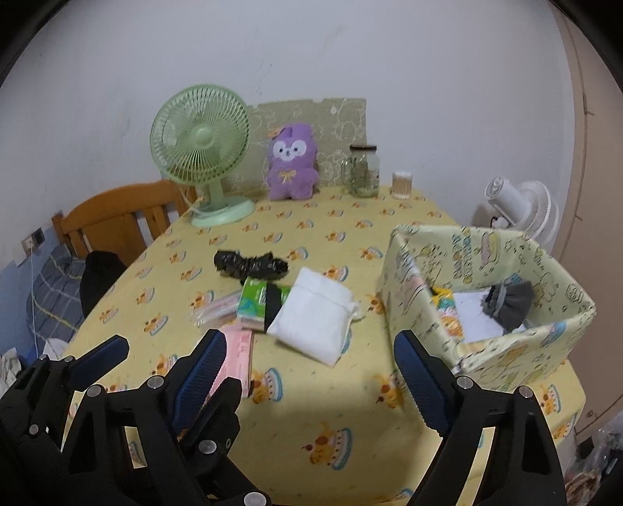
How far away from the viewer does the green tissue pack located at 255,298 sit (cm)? The green tissue pack located at 255,298 appears at a camera distance of 24.7 cm.
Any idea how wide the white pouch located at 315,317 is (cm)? The real width of the white pouch located at 315,317 is roughly 7.2 cm.
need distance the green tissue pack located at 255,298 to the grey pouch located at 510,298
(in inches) The Euclidean distance from the green tissue pack located at 255,298 to the grey pouch located at 510,298 measures 11.3 in.
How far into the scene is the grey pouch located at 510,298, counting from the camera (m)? From the lens, the grey pouch located at 510,298 is about 0.199 m away.
